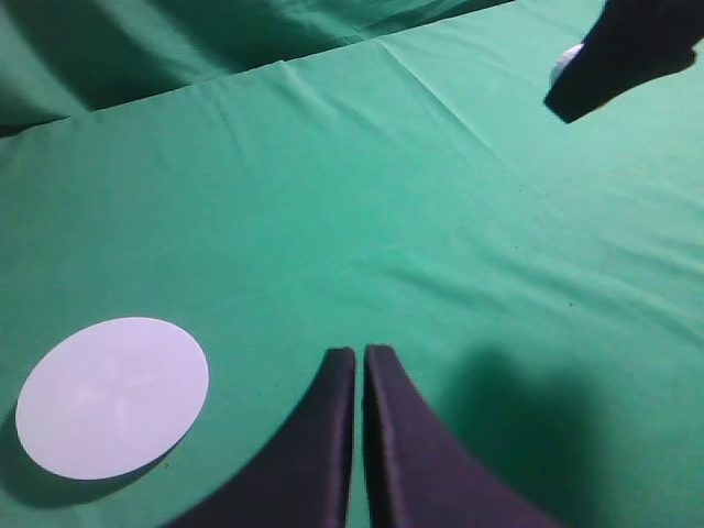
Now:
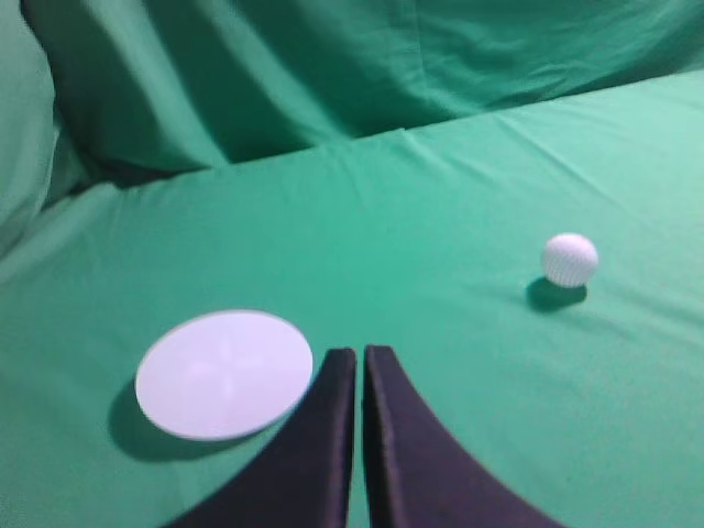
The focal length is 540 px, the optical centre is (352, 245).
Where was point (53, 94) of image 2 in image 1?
out of view
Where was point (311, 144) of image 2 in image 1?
[183, 83]
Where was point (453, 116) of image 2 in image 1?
[335, 42]
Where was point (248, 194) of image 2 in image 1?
[114, 154]
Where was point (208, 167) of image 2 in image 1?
[64, 118]
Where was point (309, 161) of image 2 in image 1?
[182, 105]
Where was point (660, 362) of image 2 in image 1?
[531, 336]
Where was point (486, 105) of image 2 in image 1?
[369, 27]
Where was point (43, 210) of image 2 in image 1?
out of view
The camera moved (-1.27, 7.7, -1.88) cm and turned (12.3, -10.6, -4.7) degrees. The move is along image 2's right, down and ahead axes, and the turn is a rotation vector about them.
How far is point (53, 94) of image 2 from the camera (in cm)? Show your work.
Match in image 1: out of view, so can't triangulate
Depth ~ 62.7 cm
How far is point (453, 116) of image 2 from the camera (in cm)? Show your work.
Match in image 1: (335, 42)
Lens distortion: small
With the camera's turn undone = (335, 42) rotated by (-12.3, 10.6, 4.7) degrees = (445, 168)
Disparity in y = 168 - 116 = 52 px
Pixels from centre = 168 - 245 = -77 px
Depth = (focal length * move down - pixels from centre * move ahead) / disparity = (540 * 7.7 - (-77) * (-1.88)) / 52 = (4158 - 144.76) / 52 = 4013.24 / 52 = 77.2 cm
